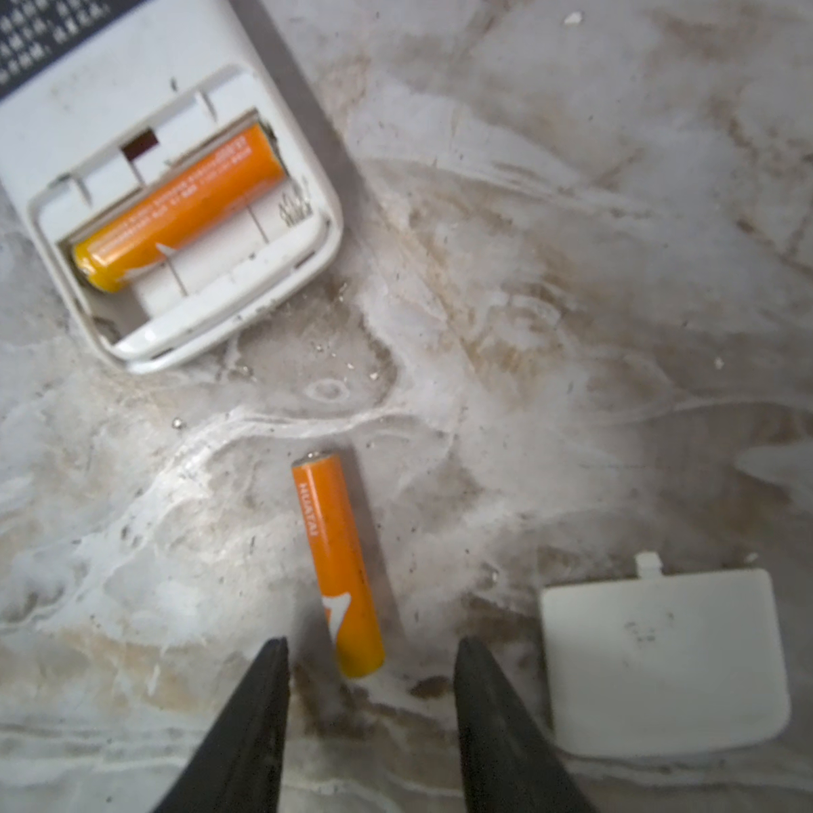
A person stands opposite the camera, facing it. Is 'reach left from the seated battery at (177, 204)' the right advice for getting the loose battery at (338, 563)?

yes

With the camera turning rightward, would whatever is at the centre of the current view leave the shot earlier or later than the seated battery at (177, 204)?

later

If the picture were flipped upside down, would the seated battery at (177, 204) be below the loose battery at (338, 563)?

yes

